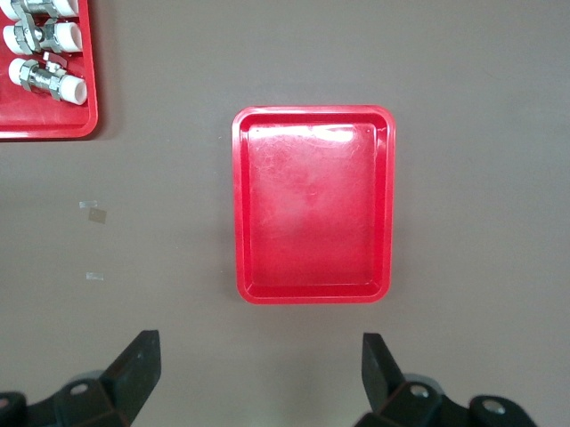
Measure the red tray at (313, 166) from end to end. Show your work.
Real size ≈ 32.9 cm
Edge pixels: (313, 106), (313, 302)
Apparent size = 302 − 106 = 196 px
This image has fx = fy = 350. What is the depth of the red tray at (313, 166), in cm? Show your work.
Depth = focal length × real size / apparent size = 350 × 32.9 / 196 = 58.8 cm
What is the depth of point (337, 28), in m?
0.56
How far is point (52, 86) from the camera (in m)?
0.53
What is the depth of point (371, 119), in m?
0.57
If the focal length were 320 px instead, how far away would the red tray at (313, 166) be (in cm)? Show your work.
Depth = focal length × real size / apparent size = 320 × 32.9 / 196 = 53.7 cm
